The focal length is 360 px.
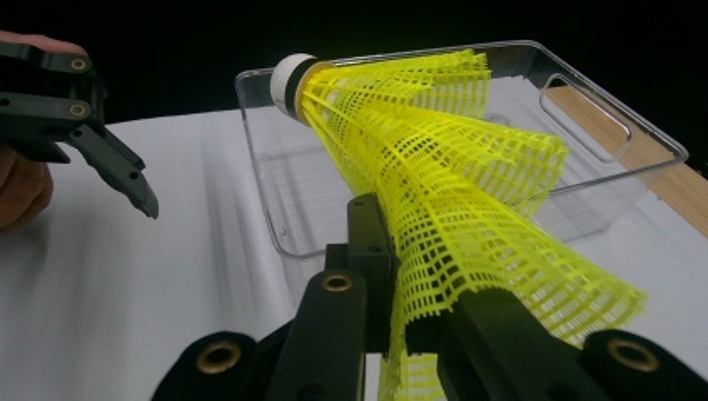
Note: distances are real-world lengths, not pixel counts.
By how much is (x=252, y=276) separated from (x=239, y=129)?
151mm

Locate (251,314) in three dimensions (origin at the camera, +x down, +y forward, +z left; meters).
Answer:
(0.068, 0.216, 0.061)

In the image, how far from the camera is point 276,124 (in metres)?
0.29

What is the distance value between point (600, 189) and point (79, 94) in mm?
268

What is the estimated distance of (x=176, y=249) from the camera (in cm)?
24.1

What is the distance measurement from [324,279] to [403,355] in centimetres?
2.5

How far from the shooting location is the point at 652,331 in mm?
227

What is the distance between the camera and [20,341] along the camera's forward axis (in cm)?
19.7

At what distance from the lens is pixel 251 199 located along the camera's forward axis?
0.27 metres

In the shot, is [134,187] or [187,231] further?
[187,231]

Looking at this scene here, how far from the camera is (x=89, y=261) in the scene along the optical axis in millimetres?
230

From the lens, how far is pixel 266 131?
29.2cm

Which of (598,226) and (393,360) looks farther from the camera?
(598,226)

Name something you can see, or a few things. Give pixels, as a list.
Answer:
- clear tray (620, 159)

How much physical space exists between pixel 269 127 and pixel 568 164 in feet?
0.87

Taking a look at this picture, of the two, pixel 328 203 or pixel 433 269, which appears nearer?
pixel 433 269

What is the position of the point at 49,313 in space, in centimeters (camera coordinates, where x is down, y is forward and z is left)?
(6.5, 20.7, 17.5)

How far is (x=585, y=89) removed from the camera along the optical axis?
0.28 meters
